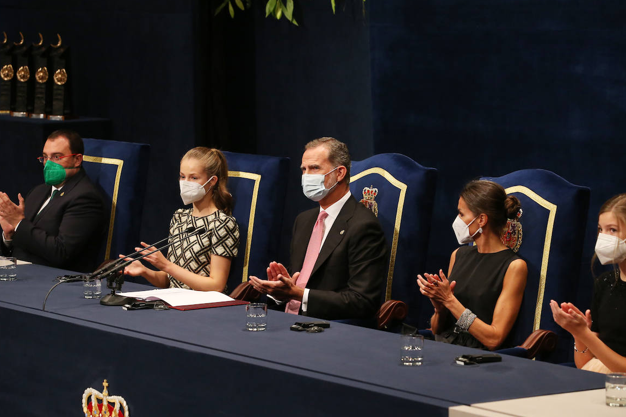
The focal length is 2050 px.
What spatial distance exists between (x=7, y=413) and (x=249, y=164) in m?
2.18

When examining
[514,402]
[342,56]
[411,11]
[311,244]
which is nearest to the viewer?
[514,402]

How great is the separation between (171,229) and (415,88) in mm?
1258

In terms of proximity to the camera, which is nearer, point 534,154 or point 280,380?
point 280,380

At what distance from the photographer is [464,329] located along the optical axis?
607cm

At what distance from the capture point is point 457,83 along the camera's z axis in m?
8.16

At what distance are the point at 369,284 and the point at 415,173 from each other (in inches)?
22.7

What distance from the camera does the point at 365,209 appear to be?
6936 millimetres

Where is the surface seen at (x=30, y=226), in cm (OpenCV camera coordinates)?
(-116, 7, 841)

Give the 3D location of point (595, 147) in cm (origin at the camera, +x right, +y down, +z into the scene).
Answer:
(101, -22, 731)

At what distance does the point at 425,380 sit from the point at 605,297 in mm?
1320

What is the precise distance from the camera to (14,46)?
11.7 meters

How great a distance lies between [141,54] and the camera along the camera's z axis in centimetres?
1210

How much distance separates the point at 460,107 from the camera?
8.14 meters

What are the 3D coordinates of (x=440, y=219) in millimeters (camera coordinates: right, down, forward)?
(519, 44, 8317)

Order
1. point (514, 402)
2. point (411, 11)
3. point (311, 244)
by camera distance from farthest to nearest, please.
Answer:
point (411, 11) → point (311, 244) → point (514, 402)

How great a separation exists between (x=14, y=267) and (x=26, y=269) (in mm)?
293

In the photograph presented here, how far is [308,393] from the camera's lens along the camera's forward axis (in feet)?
14.6

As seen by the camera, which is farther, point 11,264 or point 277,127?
point 277,127

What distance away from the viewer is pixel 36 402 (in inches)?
227

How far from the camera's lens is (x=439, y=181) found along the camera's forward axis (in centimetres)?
830

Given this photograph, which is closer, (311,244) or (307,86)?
(311,244)

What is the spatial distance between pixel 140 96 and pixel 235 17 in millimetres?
897
